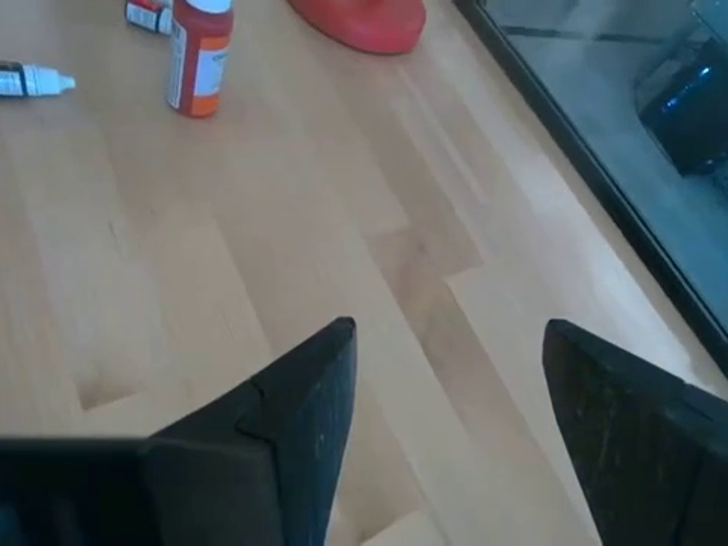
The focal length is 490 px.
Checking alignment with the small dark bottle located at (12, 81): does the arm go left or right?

left

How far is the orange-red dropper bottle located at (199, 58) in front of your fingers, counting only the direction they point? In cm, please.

23.3

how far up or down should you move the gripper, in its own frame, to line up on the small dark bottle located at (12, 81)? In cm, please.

up: 6.1

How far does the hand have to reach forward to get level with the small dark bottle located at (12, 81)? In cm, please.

20.5

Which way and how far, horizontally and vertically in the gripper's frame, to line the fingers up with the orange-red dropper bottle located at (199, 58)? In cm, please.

left: 13.7 / up: 7.4

